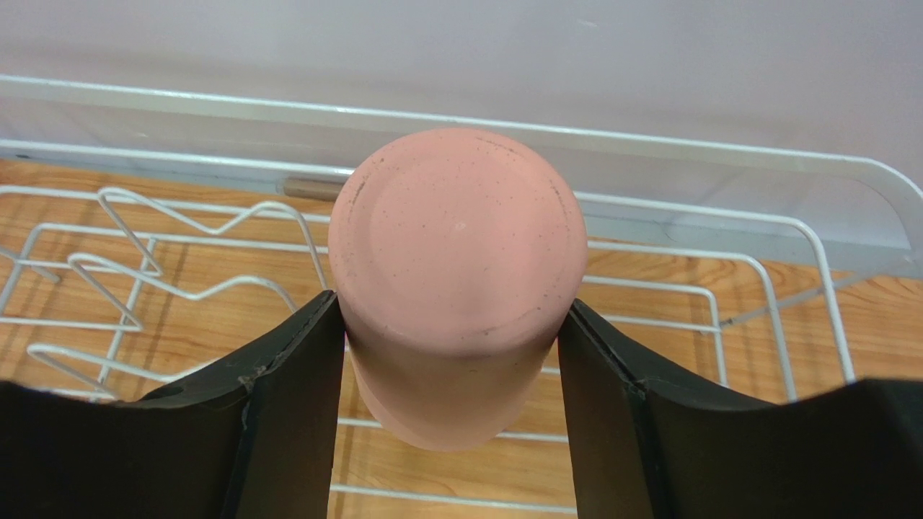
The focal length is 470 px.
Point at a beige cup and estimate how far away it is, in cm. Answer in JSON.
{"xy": [459, 229], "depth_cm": 10.6}
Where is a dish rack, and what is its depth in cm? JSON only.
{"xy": [869, 171], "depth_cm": 16.5}
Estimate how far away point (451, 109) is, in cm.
22.5
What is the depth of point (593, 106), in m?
0.214
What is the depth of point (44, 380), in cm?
23.3
